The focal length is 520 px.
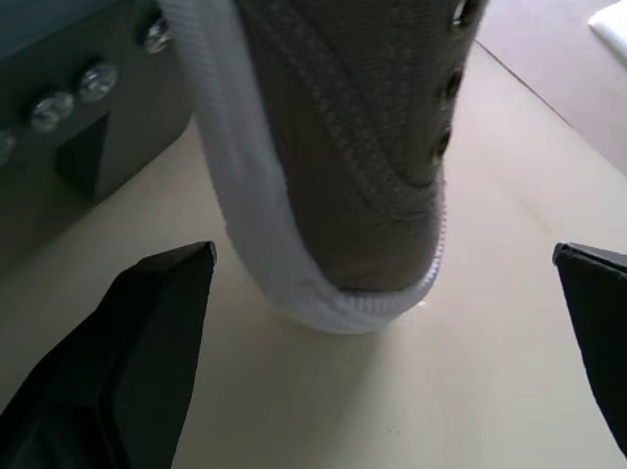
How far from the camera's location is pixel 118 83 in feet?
0.34

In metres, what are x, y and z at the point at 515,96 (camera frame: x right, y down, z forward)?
(0.111, -0.076, 0.276)

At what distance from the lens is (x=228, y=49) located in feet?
0.26

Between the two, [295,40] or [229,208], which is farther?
[229,208]

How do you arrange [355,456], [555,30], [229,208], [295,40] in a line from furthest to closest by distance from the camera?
[555,30] → [355,456] → [229,208] → [295,40]

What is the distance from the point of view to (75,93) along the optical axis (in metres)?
0.09

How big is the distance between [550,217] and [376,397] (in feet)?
0.44

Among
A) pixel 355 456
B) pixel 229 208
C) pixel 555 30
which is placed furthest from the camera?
pixel 555 30

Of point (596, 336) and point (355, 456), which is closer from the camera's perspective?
point (596, 336)

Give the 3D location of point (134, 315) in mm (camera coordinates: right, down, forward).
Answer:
(-25, 11, 73)

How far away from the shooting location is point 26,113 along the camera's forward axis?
0.263 feet

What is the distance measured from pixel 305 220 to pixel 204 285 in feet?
0.08

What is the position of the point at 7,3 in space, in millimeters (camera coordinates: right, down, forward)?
(-42, -32, 73)

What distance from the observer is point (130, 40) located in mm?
94

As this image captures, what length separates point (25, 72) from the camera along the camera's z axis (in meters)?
0.07

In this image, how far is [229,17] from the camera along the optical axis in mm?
75

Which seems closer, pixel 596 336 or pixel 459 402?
pixel 596 336

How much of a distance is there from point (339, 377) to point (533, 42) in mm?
268

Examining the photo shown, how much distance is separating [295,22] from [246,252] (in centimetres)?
4.8

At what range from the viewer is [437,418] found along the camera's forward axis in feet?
0.51

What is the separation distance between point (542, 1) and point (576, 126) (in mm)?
121

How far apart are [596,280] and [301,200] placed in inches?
2.15

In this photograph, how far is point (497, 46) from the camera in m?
0.29
